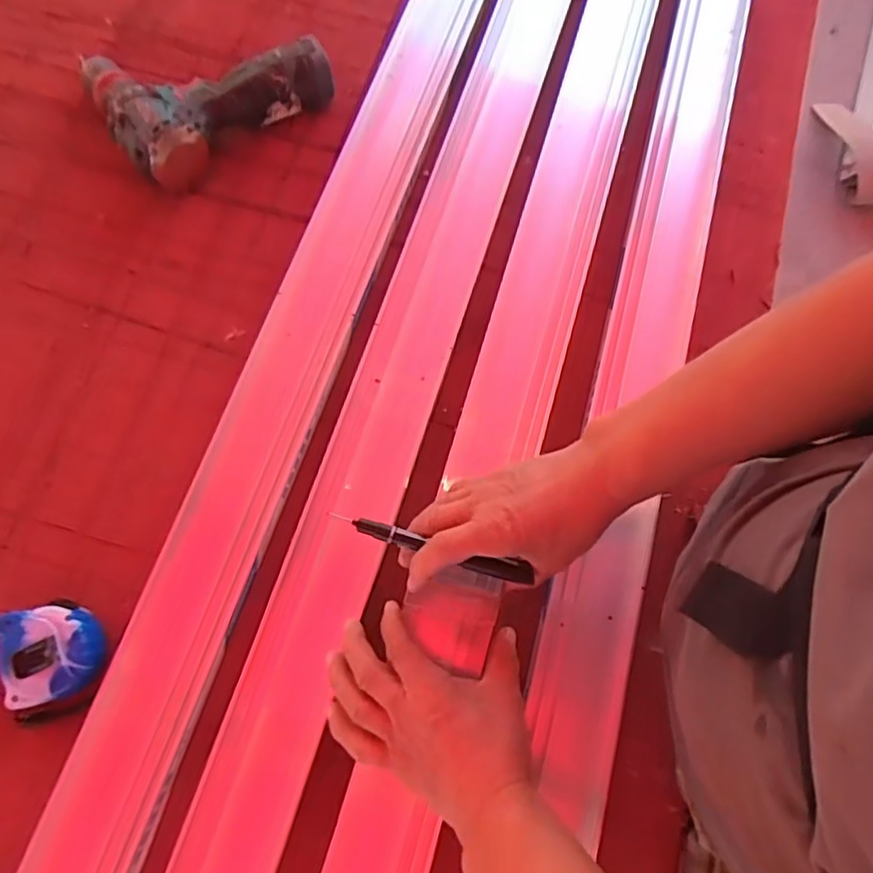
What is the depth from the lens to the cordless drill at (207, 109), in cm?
61.1
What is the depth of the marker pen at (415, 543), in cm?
44.5
